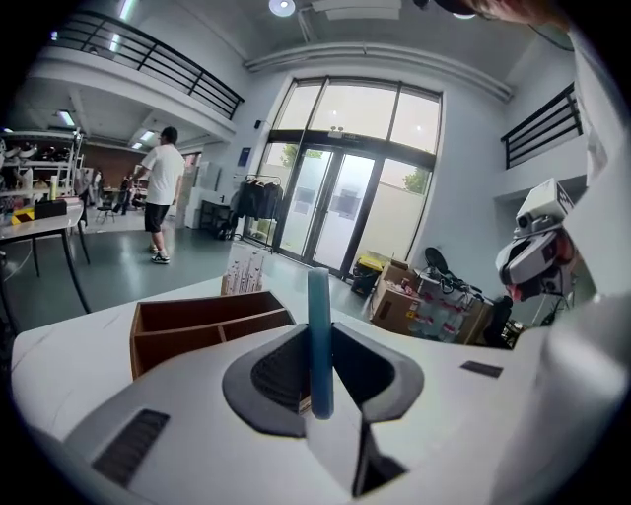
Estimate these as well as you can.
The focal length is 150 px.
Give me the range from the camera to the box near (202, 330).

about 125mm

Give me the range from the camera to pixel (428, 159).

about 2054mm

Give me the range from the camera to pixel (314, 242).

about 2901mm

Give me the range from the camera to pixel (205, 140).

about 3154mm

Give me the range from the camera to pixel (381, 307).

about 1680mm

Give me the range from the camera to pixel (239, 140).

about 2851mm

